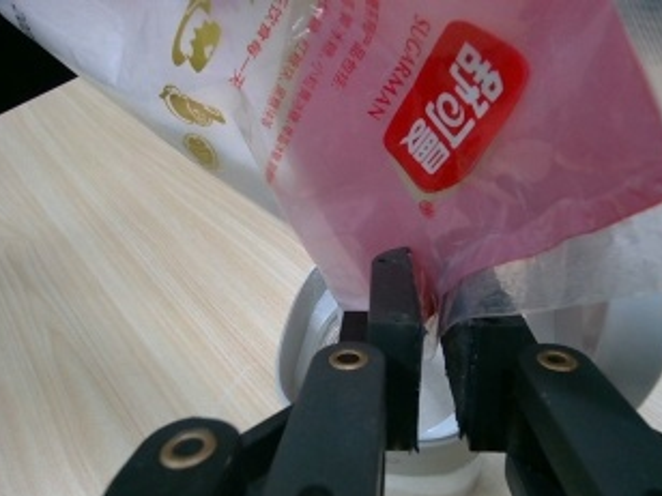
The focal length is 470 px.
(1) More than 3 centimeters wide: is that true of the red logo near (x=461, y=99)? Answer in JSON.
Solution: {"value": false}
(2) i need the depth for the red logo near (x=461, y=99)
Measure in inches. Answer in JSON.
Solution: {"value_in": 2.9}
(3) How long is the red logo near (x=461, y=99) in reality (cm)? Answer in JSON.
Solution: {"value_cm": 2.7}
